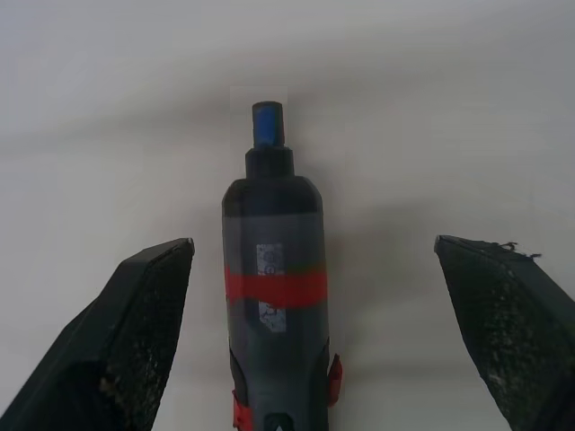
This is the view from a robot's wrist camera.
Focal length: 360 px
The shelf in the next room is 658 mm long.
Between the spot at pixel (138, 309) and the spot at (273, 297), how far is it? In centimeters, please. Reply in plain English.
It's about 5.6 centimeters.
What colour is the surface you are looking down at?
Pale grey or off-white
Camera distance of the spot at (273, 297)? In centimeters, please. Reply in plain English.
I'd say 11.5 centimeters.
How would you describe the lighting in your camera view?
Dim, with soft shadows
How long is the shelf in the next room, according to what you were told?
The shelf in the next room is 658 mm long.
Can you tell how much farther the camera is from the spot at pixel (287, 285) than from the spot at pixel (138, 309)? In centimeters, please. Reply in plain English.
The spot at pixel (287, 285) is farther by 5.0 centimeters.
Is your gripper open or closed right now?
My gripper is open.
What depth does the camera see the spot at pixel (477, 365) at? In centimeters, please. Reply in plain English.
I'd say 8.1 centimeters.
